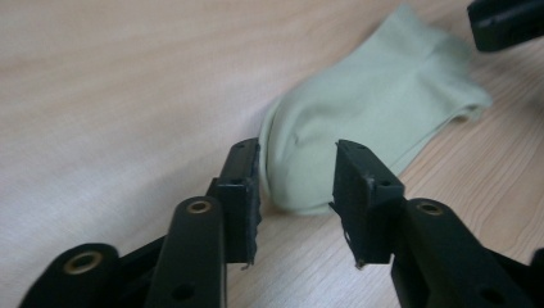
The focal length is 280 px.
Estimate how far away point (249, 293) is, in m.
0.12
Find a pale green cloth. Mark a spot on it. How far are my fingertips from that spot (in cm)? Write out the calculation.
Where the fingertips would meet: pixel (295, 172), depth: about 11.4 cm
Pale green cloth: pixel (380, 100), depth: about 17.9 cm
Ahead = object depth - fingertip depth = 17.9 - 11.4 = 6.5 cm
Right of the fingertips: about 6.0 cm
Down from the fingertips: about -4.2 cm
Total distance = sqrt(ahead^2 + right^2 + down^2) = sqrt(6.5^2 + 6.0^2 + (-4.2)^2) = 9.8 cm
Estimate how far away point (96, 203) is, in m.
0.12
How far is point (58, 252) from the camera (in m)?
0.11
